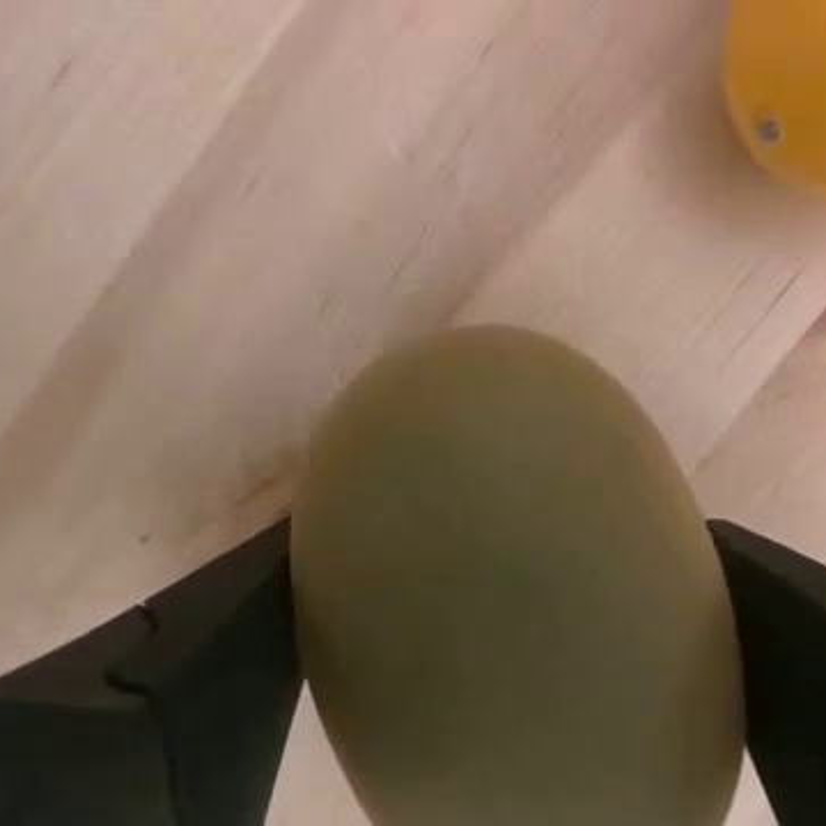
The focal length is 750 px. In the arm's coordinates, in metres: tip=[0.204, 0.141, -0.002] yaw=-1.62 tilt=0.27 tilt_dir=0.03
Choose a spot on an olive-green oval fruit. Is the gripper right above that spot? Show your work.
Olive-green oval fruit: at (519, 639)
Going straight down, the gripper lands at: (521, 543)
Error right in the picture ≈ -0.002 m
Error up in the picture ≈ -0.003 m
Picture right, in the arm's axes = (cos(yaw), sin(yaw)) = (cos(-1.62), sin(-1.62)) = (-0.049, -0.999)
Picture up, in the arm's axes = (-sin(yaw), cos(yaw)) = (0.999, -0.049)
Move = error right × picture right + error up × picture up = -0.002 × (-0.049, -0.999) + (-0.003) × (0.999, -0.049) = (-0.003, 0.002) m
Goal = tip + move = (0.204, 0.141) + (-0.003, 0.002) = (0.201, 0.143) m
Length of the move = √((-0.003)² + 0.002²) = 0.004 m
Lined up (within 0.02 m)? 0.004 < 0.02, so yes
